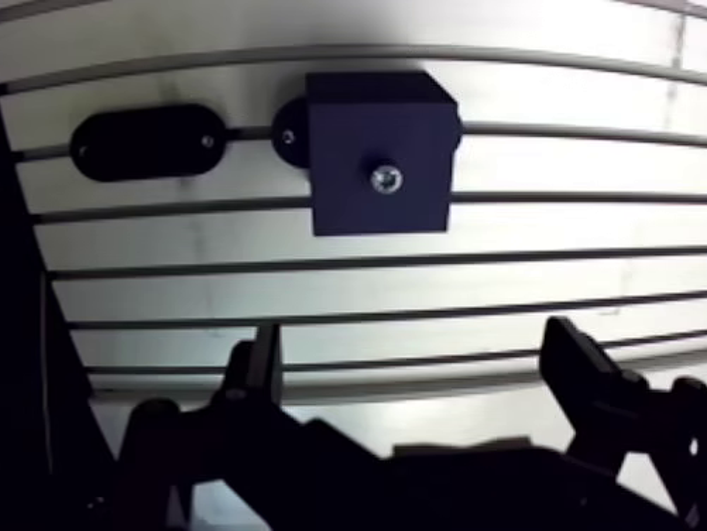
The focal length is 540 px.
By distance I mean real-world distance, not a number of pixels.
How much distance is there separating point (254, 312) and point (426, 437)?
0.207m

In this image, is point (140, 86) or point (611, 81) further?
point (611, 81)

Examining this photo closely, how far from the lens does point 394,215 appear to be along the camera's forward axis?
11.41 inches

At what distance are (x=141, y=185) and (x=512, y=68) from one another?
0.834 feet

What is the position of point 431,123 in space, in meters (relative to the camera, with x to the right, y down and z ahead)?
(0.039, -0.071, 0.263)

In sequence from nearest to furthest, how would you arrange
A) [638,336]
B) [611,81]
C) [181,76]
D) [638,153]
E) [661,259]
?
1. [181,76]
2. [611,81]
3. [638,153]
4. [661,259]
5. [638,336]

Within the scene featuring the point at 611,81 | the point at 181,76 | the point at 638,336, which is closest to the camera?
the point at 181,76

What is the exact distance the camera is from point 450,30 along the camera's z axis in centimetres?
30.2

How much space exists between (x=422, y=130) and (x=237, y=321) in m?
0.218

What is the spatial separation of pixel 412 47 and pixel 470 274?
0.569 ft

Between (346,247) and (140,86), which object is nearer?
(140,86)

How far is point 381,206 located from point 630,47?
0.692 feet

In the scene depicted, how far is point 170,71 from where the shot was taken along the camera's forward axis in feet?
0.987

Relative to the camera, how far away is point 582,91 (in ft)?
1.075

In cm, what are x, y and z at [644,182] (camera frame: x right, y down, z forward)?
(22.4, -6.3, 37.0)

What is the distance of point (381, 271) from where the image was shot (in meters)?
0.394

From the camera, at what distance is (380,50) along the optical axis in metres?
0.314

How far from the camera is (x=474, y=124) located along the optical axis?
0.344 m

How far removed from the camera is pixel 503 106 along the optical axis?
13.07 inches

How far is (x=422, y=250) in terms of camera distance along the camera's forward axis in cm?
38.7

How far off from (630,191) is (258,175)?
0.901 feet

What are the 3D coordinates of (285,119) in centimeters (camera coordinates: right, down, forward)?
(-4.0, -8.8, 31.8)

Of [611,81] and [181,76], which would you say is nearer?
[181,76]
